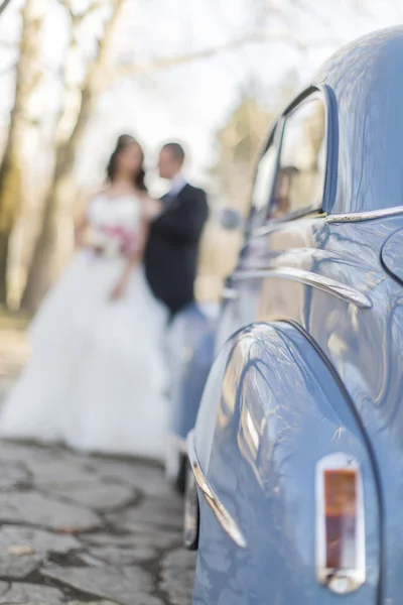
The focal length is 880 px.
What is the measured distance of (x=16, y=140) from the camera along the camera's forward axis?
54.8 feet

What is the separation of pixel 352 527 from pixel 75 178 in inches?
655

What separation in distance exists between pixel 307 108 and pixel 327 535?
6.12ft

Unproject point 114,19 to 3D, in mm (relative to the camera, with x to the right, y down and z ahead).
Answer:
(-1168, -3788, 11812)

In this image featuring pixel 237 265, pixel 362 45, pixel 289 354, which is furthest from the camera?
pixel 237 265

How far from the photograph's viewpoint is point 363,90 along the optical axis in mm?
2588

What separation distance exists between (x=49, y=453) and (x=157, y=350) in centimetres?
102

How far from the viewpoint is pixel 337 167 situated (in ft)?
8.50

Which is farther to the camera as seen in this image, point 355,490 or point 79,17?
point 79,17

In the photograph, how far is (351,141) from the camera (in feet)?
8.38

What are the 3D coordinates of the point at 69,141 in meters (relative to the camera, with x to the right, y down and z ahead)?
(-2.46, -2.98, 16.34)

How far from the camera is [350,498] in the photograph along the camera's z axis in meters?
1.90

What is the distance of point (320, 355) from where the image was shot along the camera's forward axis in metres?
2.25

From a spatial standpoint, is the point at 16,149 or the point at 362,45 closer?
the point at 362,45

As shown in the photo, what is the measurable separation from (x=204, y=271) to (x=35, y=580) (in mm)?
44853

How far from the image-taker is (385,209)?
2.30 m

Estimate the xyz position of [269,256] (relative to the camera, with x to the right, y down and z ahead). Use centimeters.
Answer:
(25, -17, 319)

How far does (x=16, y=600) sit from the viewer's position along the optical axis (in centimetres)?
284

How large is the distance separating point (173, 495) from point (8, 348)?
767 centimetres

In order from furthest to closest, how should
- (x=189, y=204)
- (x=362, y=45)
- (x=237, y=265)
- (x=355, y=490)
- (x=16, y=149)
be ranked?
(x=16, y=149) → (x=189, y=204) → (x=237, y=265) → (x=362, y=45) → (x=355, y=490)

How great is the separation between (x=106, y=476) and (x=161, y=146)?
7.36 feet

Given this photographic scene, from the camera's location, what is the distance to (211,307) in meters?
4.98
